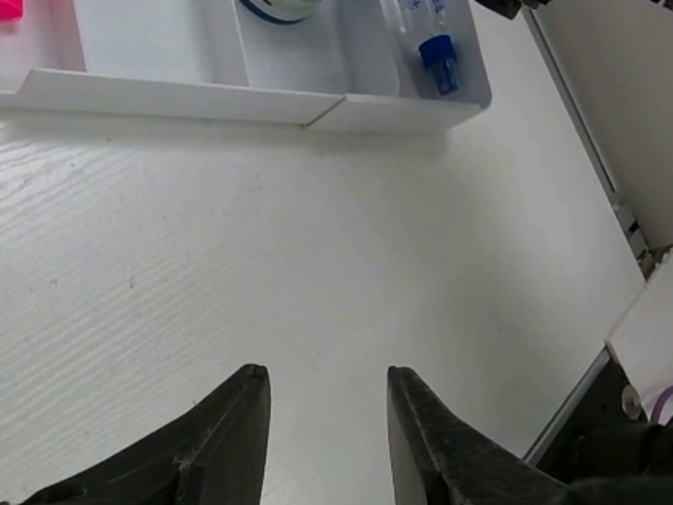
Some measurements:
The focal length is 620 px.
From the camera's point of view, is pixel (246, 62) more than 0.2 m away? Yep.
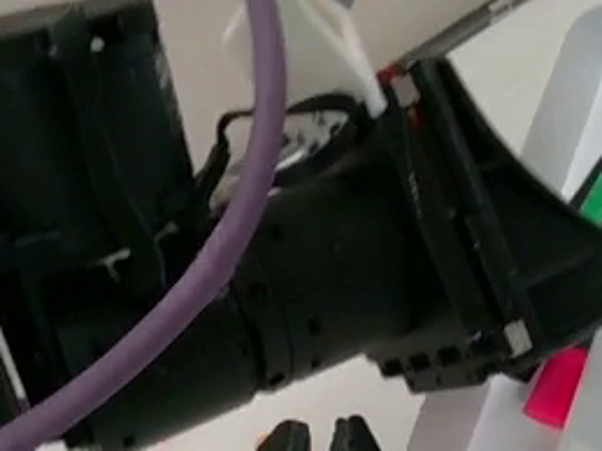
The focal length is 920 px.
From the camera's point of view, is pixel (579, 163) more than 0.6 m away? Nope.
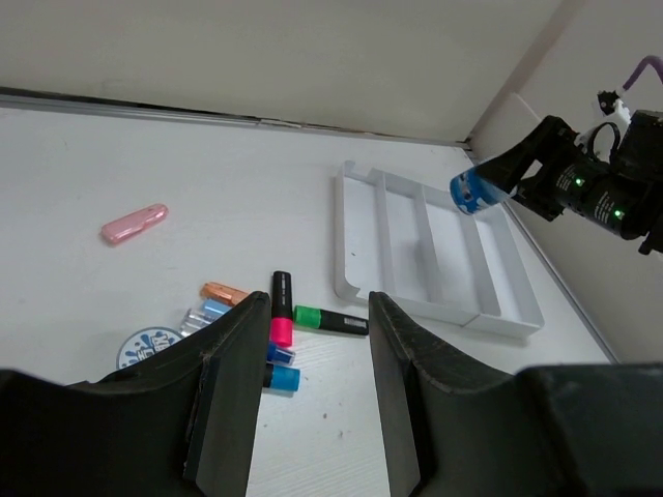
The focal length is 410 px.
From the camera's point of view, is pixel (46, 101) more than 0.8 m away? Nope.
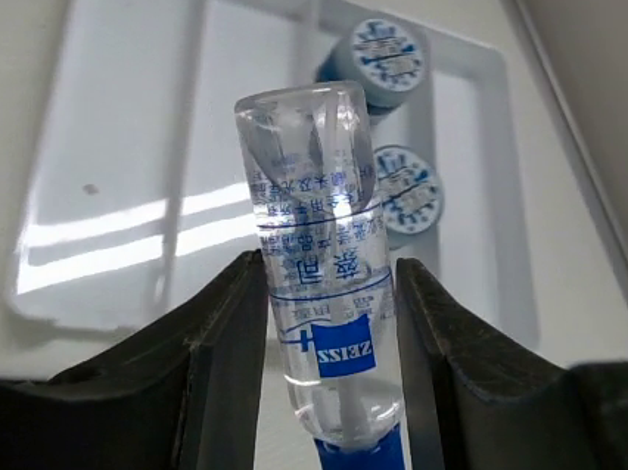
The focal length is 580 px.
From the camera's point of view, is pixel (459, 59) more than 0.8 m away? Nope.
